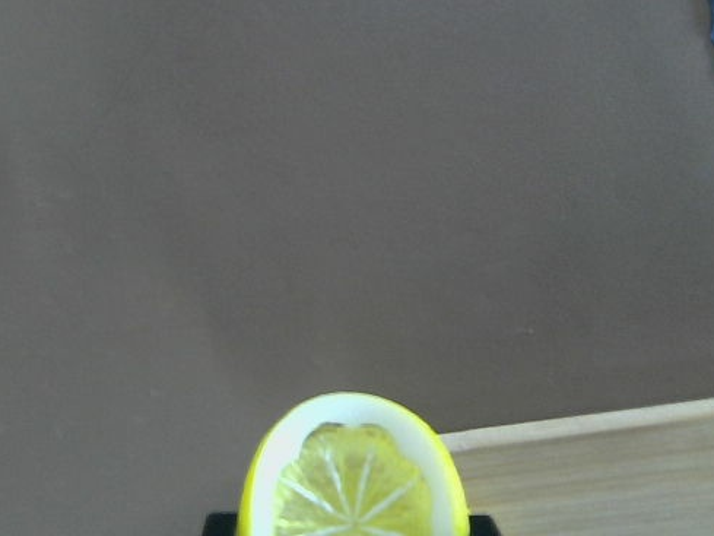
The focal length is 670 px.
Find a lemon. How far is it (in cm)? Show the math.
Location: (351, 463)
Endpoints: (251, 464), (451, 464)
Apparent span = 451 - 251 = 200 px
Real span ~ 4.1 cm
Distance = focal length * real span / apparent span = 670 * 4.1 / 200 = 13.7 cm
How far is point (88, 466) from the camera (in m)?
0.265
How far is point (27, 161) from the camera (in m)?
0.283
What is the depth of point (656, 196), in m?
0.235
